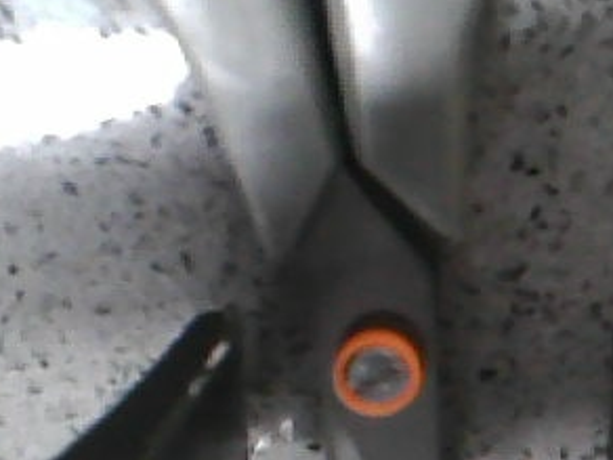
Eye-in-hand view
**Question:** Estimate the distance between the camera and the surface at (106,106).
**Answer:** The surface at (106,106) has a depth from the camera of 0.123 meters.

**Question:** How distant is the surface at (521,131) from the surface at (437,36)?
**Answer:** The direct distance between the surface at (437,36) and the surface at (521,131) works out to 0.020 meters.

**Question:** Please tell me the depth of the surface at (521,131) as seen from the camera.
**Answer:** In camera coordinates, the surface at (521,131) has a depth of 0.120 meters.

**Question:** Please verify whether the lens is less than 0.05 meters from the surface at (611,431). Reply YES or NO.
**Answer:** NO

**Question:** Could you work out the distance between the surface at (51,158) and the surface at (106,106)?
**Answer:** The surface at (106,106) lies at a distance from the surface at (51,158) of about 0.009 meters.

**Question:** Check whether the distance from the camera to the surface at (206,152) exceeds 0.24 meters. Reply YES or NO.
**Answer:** NO

